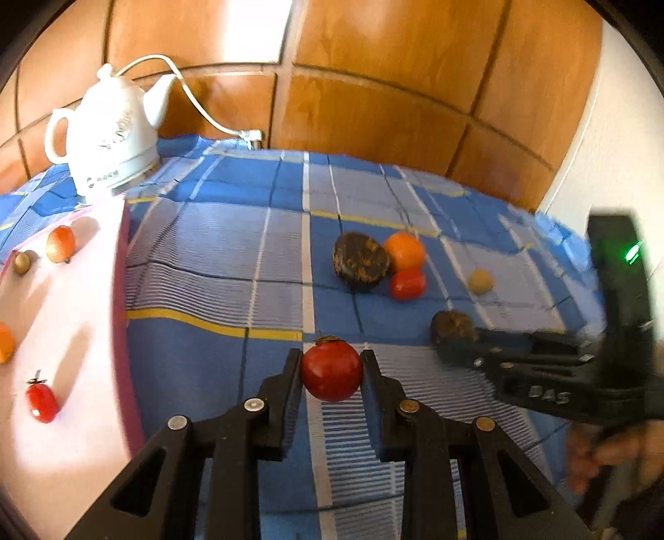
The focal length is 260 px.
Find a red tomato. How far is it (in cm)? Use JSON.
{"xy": [331, 370], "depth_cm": 10.4}
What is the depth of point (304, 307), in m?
0.184
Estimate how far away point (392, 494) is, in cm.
10.2
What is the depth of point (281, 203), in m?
0.273
